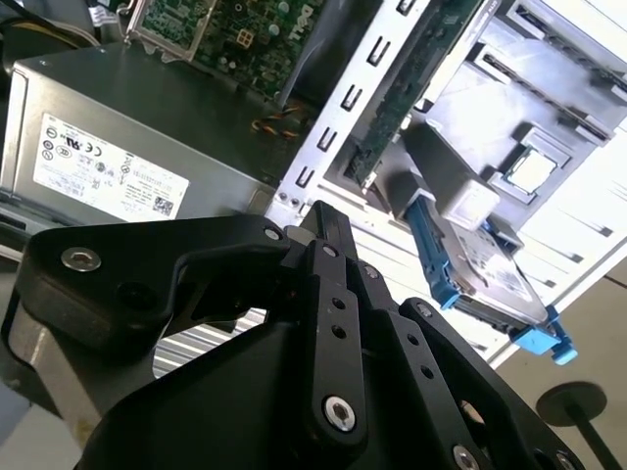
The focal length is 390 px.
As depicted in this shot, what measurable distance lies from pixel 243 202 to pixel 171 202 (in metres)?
0.041

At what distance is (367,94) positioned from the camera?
0.569ft

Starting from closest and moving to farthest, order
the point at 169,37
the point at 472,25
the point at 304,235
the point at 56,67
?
the point at 304,235
the point at 56,67
the point at 472,25
the point at 169,37

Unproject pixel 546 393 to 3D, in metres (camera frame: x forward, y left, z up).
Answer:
(1.793, -1.091, -0.744)

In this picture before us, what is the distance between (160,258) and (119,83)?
18.5 centimetres

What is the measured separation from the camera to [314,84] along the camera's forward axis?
189 millimetres

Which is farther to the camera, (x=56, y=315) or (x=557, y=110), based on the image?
(x=557, y=110)

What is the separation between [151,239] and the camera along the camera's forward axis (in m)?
0.085

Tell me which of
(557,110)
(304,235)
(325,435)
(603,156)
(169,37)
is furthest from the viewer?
(603,156)

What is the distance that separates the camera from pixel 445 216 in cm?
23.8

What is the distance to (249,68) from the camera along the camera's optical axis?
0.314 meters

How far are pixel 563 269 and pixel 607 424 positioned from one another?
211.3cm

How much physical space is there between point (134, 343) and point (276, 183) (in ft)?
0.521

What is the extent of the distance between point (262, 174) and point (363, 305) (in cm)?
13.0

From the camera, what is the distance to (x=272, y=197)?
20.4cm

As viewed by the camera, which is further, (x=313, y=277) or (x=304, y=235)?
(x=304, y=235)

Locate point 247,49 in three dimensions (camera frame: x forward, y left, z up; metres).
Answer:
(0.305, 0.052, 0.146)

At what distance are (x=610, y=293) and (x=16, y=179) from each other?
1844 millimetres

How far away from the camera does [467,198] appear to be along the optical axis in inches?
9.09

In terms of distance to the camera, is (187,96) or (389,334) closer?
(389,334)

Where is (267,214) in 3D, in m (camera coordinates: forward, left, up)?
(0.207, 0.024, 0.010)

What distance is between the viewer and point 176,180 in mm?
213

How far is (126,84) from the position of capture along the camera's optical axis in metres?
0.225
